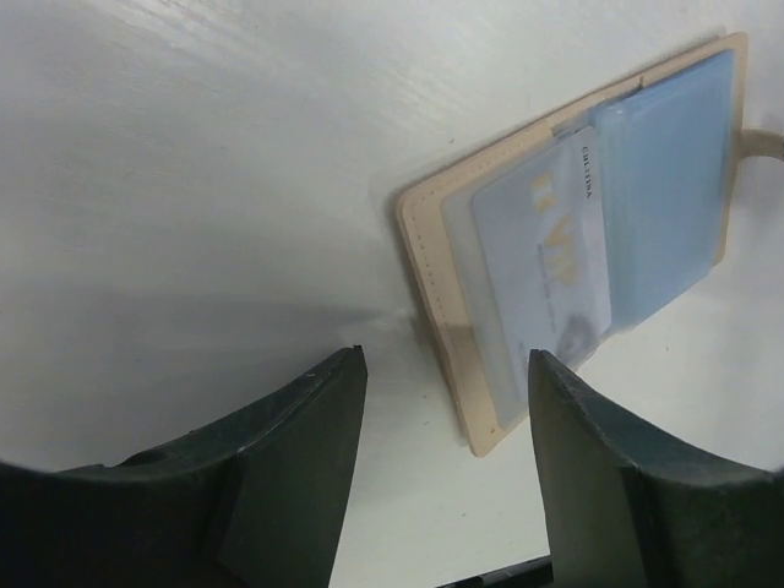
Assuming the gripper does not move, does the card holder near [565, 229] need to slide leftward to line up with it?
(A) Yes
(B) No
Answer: A
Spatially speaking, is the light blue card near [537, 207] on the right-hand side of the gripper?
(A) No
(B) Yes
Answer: B
